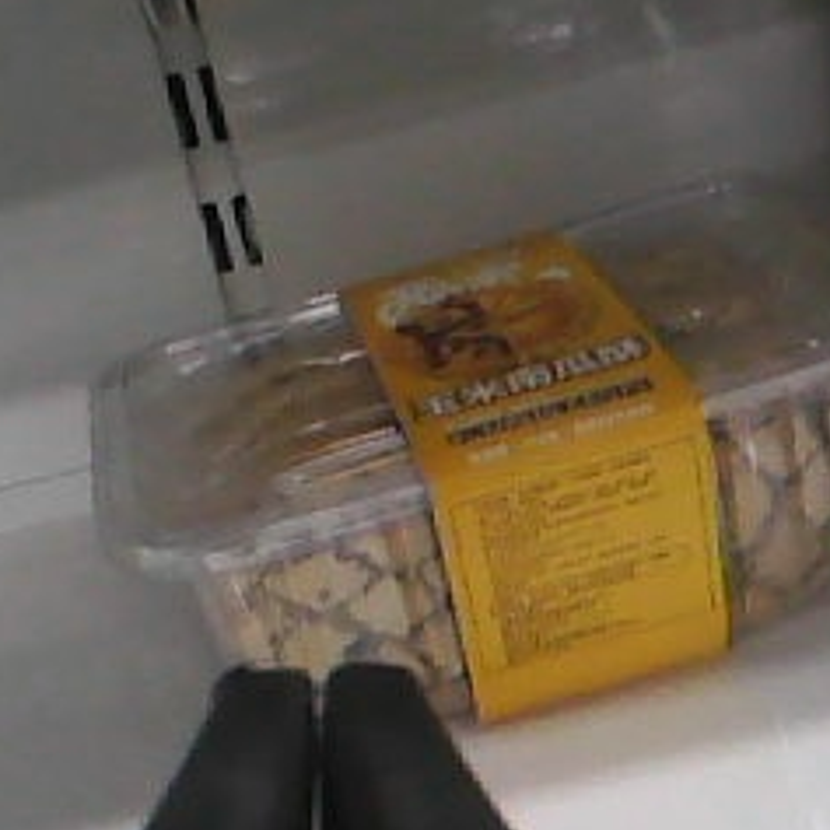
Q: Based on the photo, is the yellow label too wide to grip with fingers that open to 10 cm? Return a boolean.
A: False
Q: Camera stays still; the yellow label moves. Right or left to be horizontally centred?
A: left
